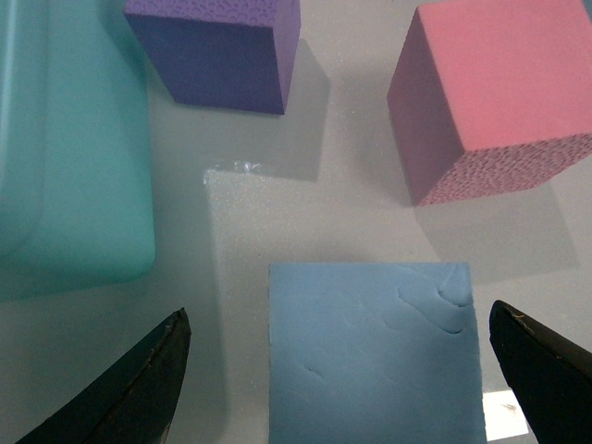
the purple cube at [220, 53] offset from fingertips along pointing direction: 9.0 centimeters
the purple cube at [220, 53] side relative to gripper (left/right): left
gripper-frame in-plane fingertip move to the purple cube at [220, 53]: left: 4.0 centimeters; up: 5.6 centimeters
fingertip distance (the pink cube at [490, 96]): 9.2 centimeters
